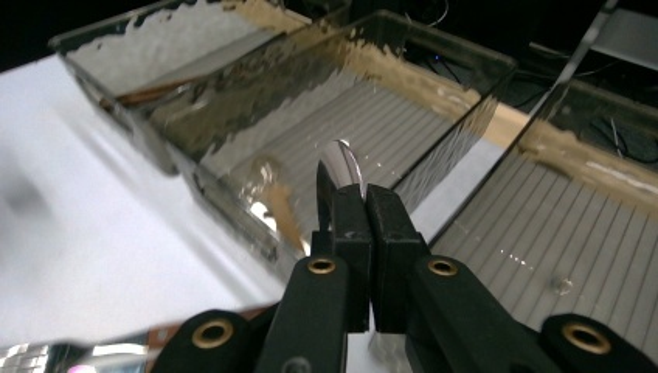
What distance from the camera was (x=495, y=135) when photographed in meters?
0.340

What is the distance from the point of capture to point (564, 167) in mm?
312

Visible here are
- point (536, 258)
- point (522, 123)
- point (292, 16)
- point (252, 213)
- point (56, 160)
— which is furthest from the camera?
point (292, 16)

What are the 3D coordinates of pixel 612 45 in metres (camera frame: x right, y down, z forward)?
(1.028, -0.509, 1.215)

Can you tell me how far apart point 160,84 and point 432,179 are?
1.069 ft

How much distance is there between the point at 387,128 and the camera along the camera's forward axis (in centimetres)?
34.7

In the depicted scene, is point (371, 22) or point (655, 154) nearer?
point (655, 154)

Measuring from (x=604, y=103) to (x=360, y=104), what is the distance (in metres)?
0.213

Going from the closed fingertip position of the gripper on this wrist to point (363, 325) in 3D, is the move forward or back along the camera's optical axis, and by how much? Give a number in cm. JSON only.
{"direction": "back", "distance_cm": 3.7}

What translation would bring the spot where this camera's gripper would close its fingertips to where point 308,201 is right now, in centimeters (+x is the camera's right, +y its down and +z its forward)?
(-2.6, 0.6, 17.5)

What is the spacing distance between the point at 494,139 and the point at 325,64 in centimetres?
18.5

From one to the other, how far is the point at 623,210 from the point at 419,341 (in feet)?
1.033

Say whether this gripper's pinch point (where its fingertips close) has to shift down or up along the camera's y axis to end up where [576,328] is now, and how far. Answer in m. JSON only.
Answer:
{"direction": "down", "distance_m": 0.017}

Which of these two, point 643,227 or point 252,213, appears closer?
point 252,213

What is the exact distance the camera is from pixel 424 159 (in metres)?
0.220

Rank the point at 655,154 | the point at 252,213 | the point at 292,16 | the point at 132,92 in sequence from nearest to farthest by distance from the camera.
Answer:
the point at 252,213
the point at 655,154
the point at 132,92
the point at 292,16

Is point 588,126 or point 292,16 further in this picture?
point 292,16

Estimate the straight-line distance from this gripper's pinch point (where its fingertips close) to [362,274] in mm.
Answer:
39

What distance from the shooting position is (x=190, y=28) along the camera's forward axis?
0.401m

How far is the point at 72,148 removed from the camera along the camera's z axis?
0.330 metres

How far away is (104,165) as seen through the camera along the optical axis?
1.035 ft

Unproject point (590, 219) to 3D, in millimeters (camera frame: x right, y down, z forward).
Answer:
(217, 28, 277)

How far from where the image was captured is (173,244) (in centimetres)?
26.1

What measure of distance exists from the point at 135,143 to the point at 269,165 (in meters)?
0.125

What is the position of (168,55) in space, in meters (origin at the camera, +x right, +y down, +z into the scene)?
(-0.190, -0.156, 0.398)

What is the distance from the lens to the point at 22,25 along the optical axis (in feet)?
1.420

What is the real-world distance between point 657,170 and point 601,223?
6.2 centimetres
